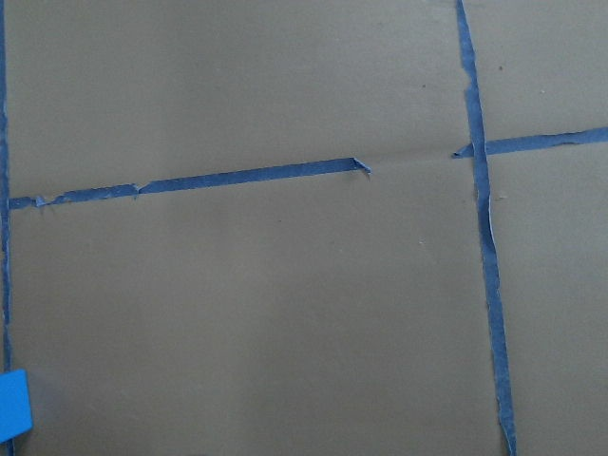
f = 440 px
Input: How far does pixel column 84, row 288 lie from the point of view of this shot in millimetres?
Output: 365
Input: How far is pixel column 36, row 16 from me, looking through this camera in millimetres?
Output: 391
Input: Say the depth of pixel column 479, row 227. (Unit: millimetres)
Output: 315
Input: nearer the camera? pixel column 142, row 392 or pixel column 575, row 390
Output: pixel column 575, row 390
Input: What's the camera's distance to pixel column 170, row 40 in millimetres?
Output: 367
Input: At what distance from the camera does pixel column 521, row 126 appear in millimetres?
Output: 315
